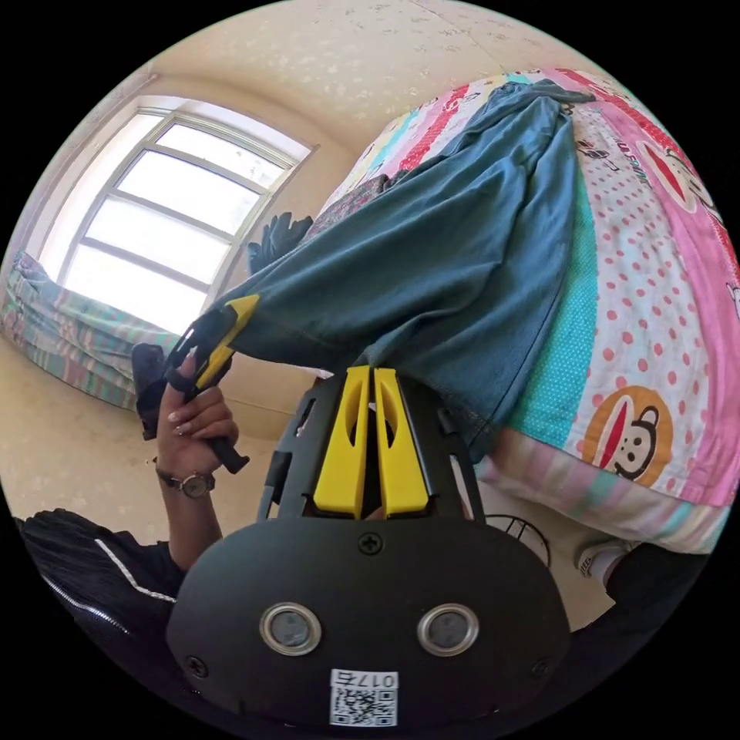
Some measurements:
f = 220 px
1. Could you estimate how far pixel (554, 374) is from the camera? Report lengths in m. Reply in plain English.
Pixel (554, 374) appears at a camera distance of 0.116m.
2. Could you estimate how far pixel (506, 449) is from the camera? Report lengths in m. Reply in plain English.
Pixel (506, 449) appears at a camera distance of 0.143m.
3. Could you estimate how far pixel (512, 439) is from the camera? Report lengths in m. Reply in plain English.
Pixel (512, 439) appears at a camera distance of 0.137m.
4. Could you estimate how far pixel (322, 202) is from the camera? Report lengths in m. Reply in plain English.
Pixel (322, 202) appears at a camera distance of 1.145m.
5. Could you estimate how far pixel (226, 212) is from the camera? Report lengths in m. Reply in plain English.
Pixel (226, 212) appears at a camera distance of 1.006m.
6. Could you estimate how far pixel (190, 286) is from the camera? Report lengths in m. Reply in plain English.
Pixel (190, 286) appears at a camera distance of 1.018m.
